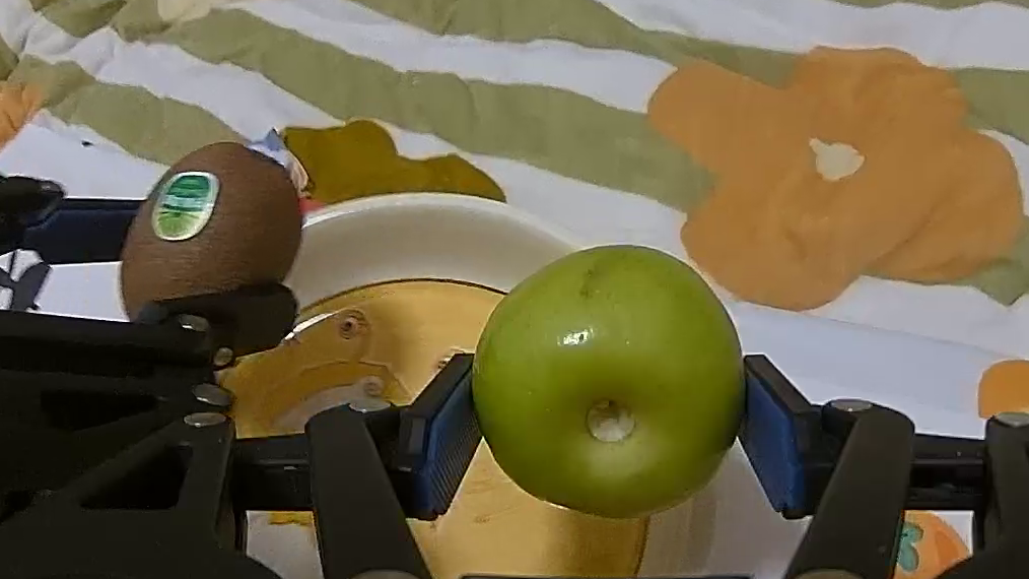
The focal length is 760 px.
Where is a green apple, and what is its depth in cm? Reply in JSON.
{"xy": [609, 379], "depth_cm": 11.6}
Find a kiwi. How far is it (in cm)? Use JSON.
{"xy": [213, 241], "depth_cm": 17.2}
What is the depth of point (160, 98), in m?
0.678
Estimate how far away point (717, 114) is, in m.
0.559
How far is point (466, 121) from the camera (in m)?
0.602
